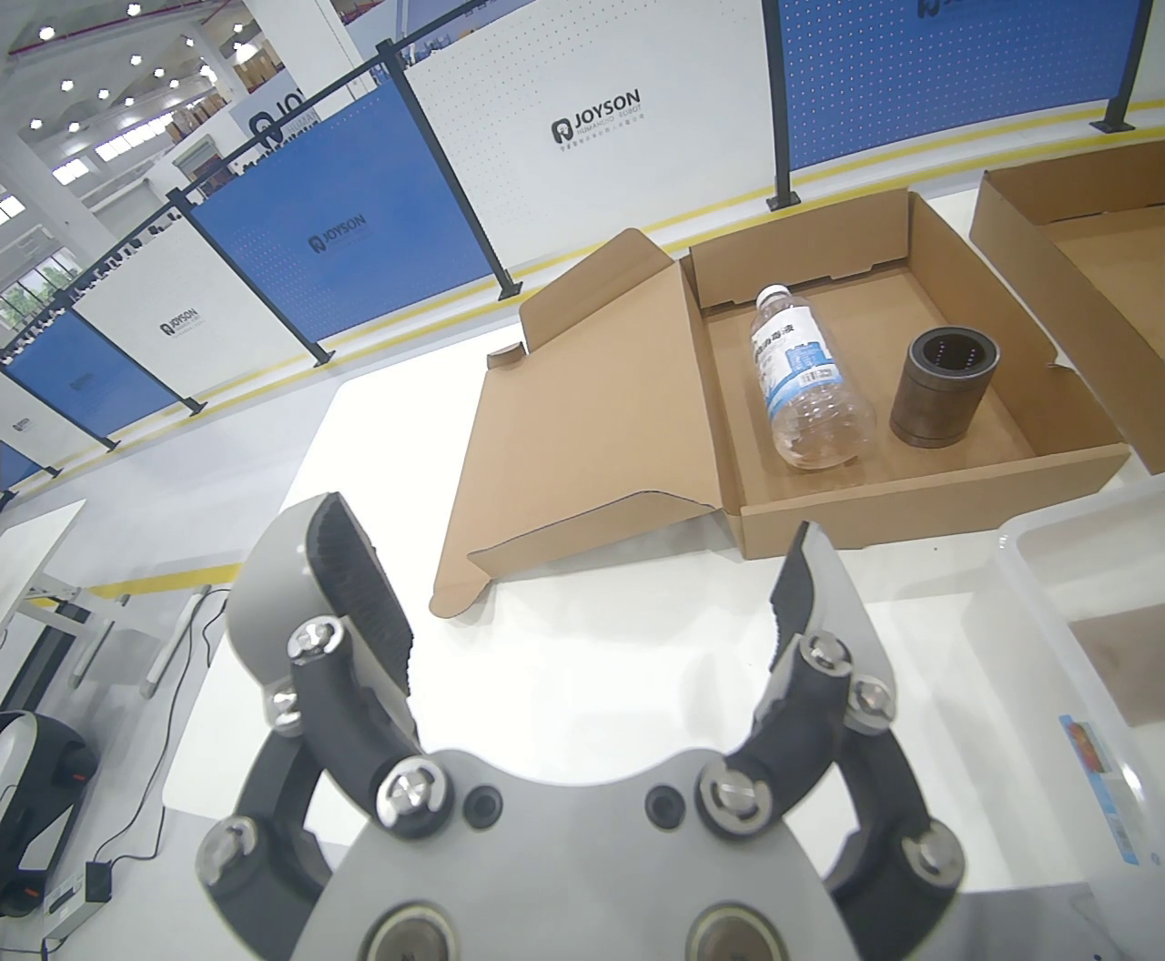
measured depth of the plastic bottle (mm) = 292
estimated width of the dark metal cylinder (mm) = 50
max dimension of the dark metal cylinder (mm) = 83
camera depth of the dark metal cylinder (mm) = 275
distance the plastic bottle located at <819, 419> to the dark metal cylinder located at <936, 401> (mm) = 74
